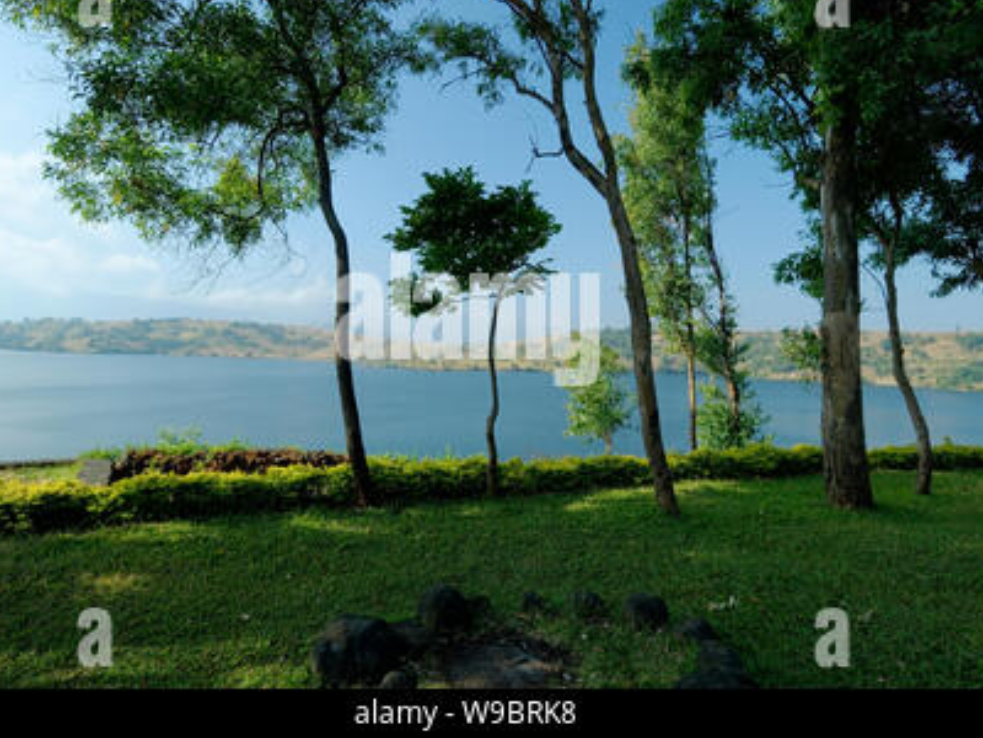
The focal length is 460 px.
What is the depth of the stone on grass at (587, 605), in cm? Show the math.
Opposite edges: (571, 605), (606, 605)
Physical size ≈ 27.7 cm
Size in pixels = 606 - 571 = 35 px
Distance = focal length × physical size / size in pixels = 460 × 27.7 / 35 = 364.1 cm
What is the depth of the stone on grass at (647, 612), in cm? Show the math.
Opposite edges: (626, 611), (669, 611)
Physical size ≈ 33.1 cm
Size in pixels = 669 - 626 = 43 px
Distance = focal length × physical size / size in pixels = 460 × 33.1 / 43 = 354.1 cm
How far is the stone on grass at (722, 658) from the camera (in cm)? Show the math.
Opposite edges: (696, 657), (742, 661)
Physical size ≈ 27.8 cm
Size in pixels = √((742 - 696)² + (661 - 657)²) = 46 px
Distance = focal length × physical size / size in pixels = 460 × 27.8 / 46 = 278.0 cm
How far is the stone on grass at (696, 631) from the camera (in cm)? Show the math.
Opposite edges: (678, 632), (715, 628)
Physical size ≈ 27.0 cm
Size in pixels = √((715 - 678)² + (632 - 628)²) = 37 px
Distance = focal length × physical size / size in pixels = 460 × 27.0 / 37 = 335.7 cm
